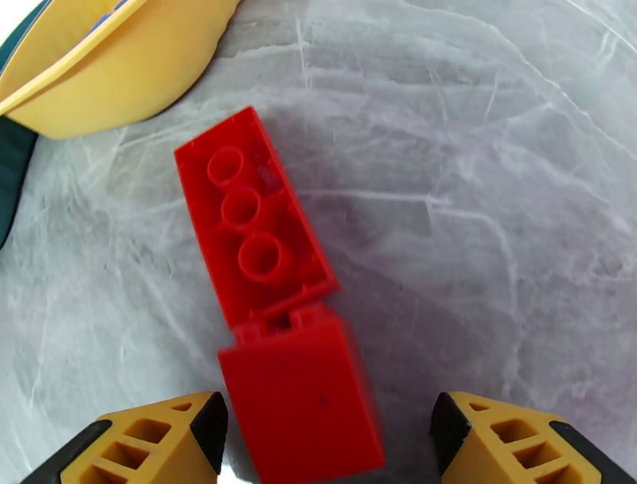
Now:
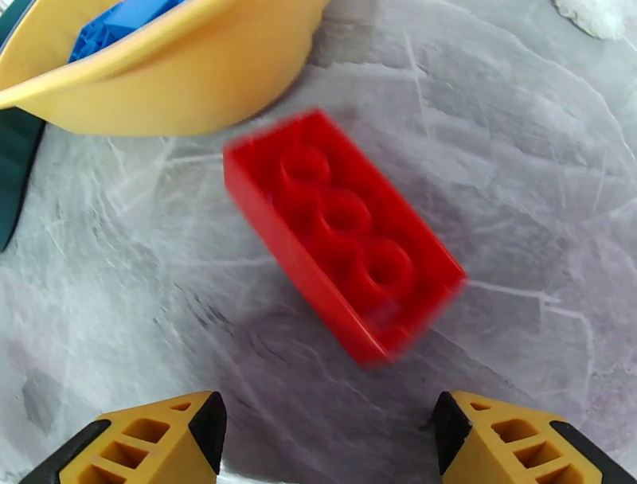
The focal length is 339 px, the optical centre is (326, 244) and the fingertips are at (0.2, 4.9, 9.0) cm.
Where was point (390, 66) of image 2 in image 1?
[280, 44]
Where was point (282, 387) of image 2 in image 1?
[191, 304]
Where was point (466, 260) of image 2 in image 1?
[340, 175]
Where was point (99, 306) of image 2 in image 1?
[69, 266]
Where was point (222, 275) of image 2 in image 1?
[151, 219]
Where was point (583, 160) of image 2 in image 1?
[468, 79]
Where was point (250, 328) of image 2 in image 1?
[168, 257]
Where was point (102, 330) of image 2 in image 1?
[69, 286]
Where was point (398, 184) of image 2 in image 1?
[280, 126]
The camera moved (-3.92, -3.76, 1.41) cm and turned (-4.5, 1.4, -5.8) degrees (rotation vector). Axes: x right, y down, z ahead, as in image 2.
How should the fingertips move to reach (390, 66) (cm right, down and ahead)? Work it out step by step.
In image 1: (280, 44)
Lens distortion: too large to triangulate
Depth by eye ≈ 11.4 cm
Right of the camera ≈ 2.5 cm
Down from the camera ≈ -6.8 cm
Offset = (right, down, depth) - fingertips = (2.5, -6.8, 11.4) - (0.2, 4.9, 9.0) = (2.3, -11.7, 2.4) cm
Between the fingers? no
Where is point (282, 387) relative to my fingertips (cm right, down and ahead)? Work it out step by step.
In image 1: (191, 304)
Lens distortion: small
With the camera's turn undone = (191, 304) rotated by (4.5, -1.4, 5.8) degrees = (179, 263)
Shift in y = 263 - 387 = -124 px
Pixels from centre = 263 - 244 = 19 px
Depth = (focal length × move down - pixels from centre × move ahead) / shift = (339 × (-3.76) - 19 × 1.41) / (-124) = (-1274.64 - 26.79) / (-124) = -1301.43 / (-124) = 10.5 cm
Right of the camera ≈ -1.5 cm
Down from the camera ≈ 4.8 cm
Offset = (right, down, depth) - fingertips = (-1.5, 4.8, 10.5) - (0.2, 4.9, 9.0) = (-1.7, -0.1, 1.5) cm
Between the fingers? maybe
